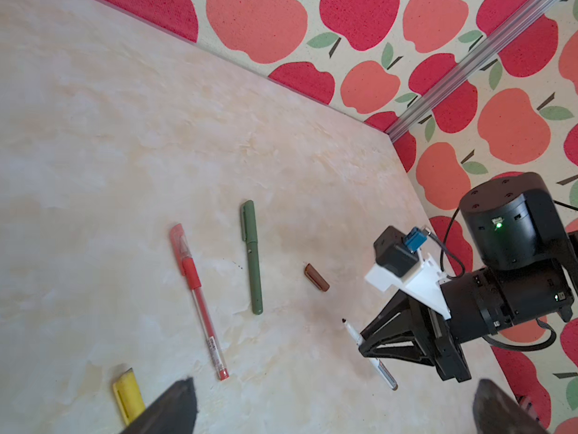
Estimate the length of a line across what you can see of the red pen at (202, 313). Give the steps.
True span ≈ 15.0 cm
Opposite edges: (173, 226), (224, 379)
Span in pixels = √((224 − 173)² + (379 − 226)²) = 161 px
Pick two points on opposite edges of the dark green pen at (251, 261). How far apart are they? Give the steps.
True span ≈ 13.3 cm
Opposite edges: (246, 201), (257, 314)
Span in pixels = √((257 − 246)² + (314 − 201)²) = 114 px
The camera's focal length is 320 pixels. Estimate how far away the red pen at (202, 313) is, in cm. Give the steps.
Depth = focal length × true span ÷ span in pixels = 320 × 15.0 ÷ 161 = 29.8 cm
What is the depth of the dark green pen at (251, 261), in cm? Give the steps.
Depth = focal length × true span ÷ span in pixels = 320 × 13.3 ÷ 114 = 37.3 cm
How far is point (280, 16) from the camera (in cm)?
57.0
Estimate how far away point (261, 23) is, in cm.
56.5
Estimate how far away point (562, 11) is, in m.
0.729
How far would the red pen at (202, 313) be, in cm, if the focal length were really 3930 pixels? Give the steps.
Depth = focal length × true span ÷ span in pixels = 3930 × 15.0 ÷ 161 = 366.1 cm
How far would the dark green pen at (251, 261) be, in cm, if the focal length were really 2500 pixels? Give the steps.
Depth = focal length × true span ÷ span in pixels = 2500 × 13.3 ÷ 114 = 291.7 cm
